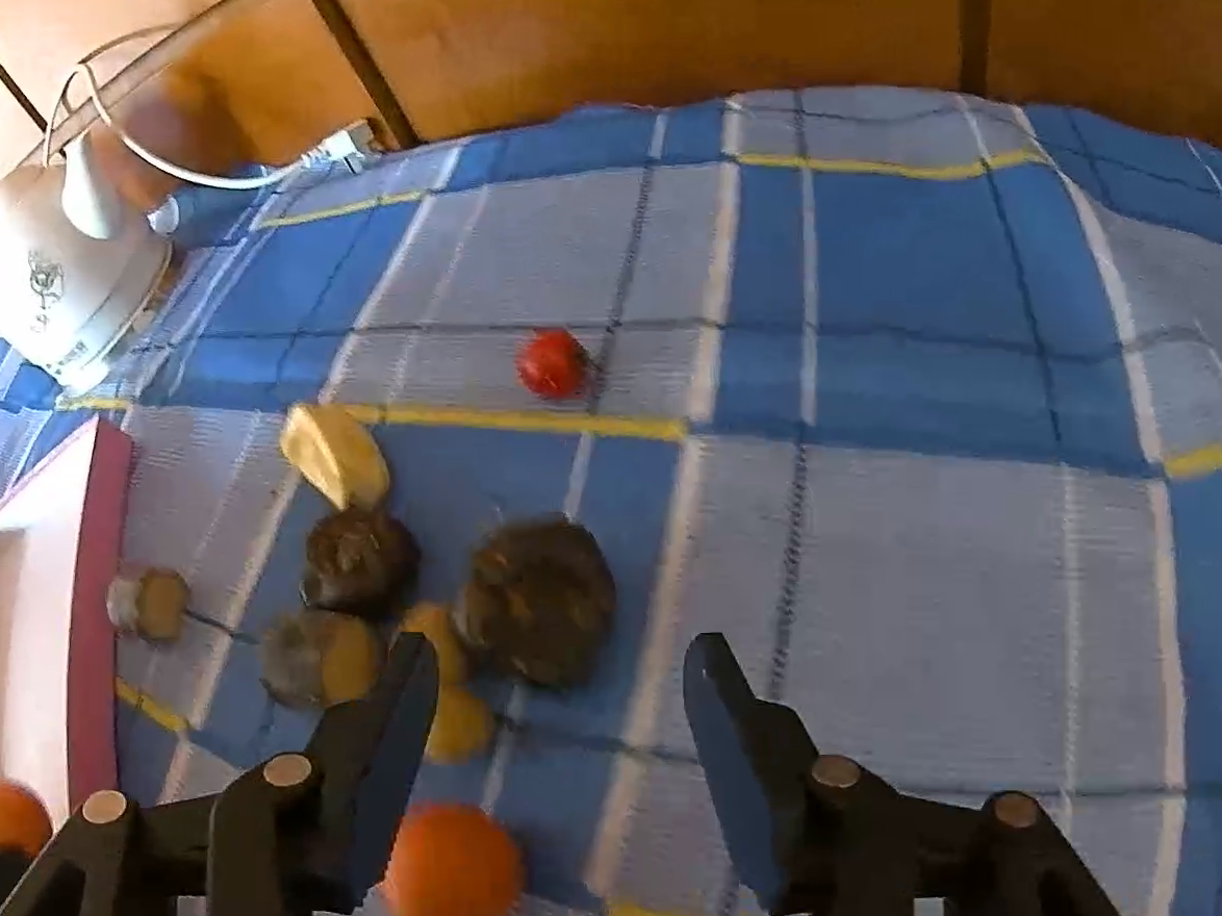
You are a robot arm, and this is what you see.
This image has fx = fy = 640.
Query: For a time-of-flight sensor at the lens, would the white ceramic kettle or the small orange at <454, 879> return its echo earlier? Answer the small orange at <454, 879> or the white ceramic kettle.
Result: the small orange
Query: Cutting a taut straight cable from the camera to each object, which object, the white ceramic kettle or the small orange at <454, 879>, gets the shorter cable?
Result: the small orange
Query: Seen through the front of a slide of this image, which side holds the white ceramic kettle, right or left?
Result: left
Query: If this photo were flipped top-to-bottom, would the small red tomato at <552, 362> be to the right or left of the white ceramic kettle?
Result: right
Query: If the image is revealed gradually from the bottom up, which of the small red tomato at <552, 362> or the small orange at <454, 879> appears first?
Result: the small orange
